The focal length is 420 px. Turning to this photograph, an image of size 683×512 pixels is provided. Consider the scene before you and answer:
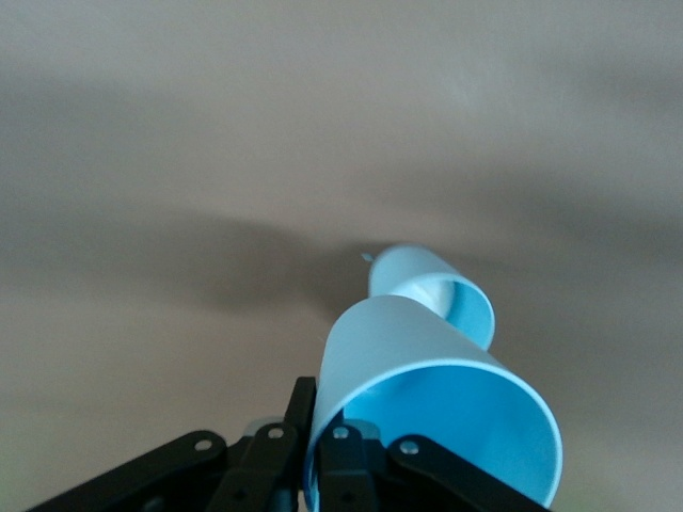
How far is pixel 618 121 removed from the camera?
291 mm

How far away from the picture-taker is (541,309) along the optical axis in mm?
346

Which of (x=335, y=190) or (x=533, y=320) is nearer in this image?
(x=335, y=190)

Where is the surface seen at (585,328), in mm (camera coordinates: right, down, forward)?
(208, 58, 356)

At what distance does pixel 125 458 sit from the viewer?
1.236 ft

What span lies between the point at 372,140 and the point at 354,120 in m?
0.02

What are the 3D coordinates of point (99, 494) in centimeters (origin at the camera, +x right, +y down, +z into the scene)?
(-5.4, 5.2, 9.1)

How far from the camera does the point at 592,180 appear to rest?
306mm

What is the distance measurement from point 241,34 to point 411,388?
232 mm

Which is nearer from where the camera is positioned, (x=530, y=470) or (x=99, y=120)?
(x=530, y=470)

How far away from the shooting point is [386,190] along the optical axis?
0.30 metres

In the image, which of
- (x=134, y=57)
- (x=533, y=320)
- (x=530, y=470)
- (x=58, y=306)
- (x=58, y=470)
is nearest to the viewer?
(x=530, y=470)

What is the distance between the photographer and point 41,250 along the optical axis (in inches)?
11.75

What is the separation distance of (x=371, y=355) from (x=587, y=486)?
44.1cm

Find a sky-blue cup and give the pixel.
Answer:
(428, 428)

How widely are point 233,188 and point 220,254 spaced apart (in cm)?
5.2

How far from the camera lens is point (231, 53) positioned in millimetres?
260

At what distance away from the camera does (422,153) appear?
29.1 cm
